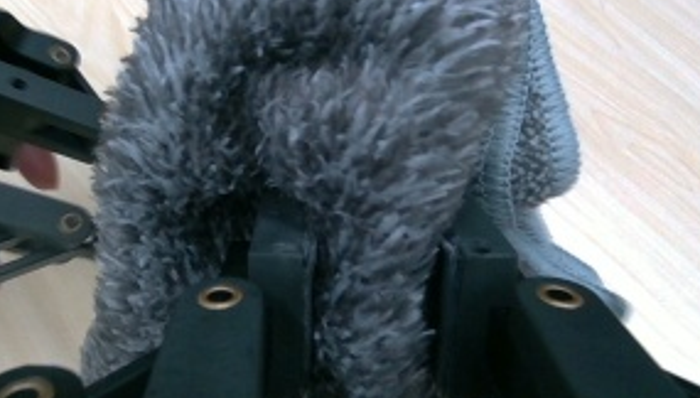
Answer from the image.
Need to know the nearer one: the point at <126, 6> or the grey fuzzy cloth seen at <335, 92>.
The grey fuzzy cloth seen at <335, 92> is closest.
Is the point at <674, 217> located more distant from the camera compared to the point at <494, 163>?
Yes.
At what distance from the camera does the point at <465, 50> appear?
Its depth is about 75 mm.
Tell me how far into the scene the point at <431, 109> sits, measured from the camera.
76 mm.
